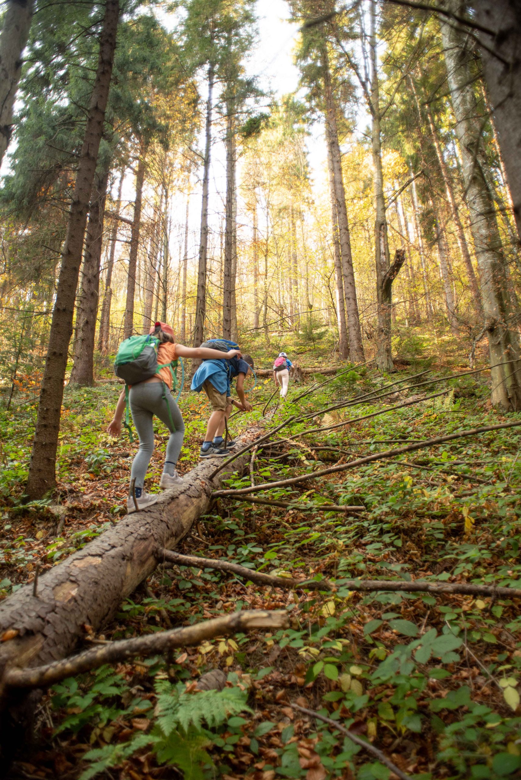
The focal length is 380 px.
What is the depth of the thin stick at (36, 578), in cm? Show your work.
Edges: (38, 563), (34, 597)
Real span ≈ 19.0 cm
Apparent span = √((38 - 34)² + (597 - 563)²) = 34 px
Distance = focal length × real span / apparent span = 380 × 19.0 / 34 = 212.4 cm
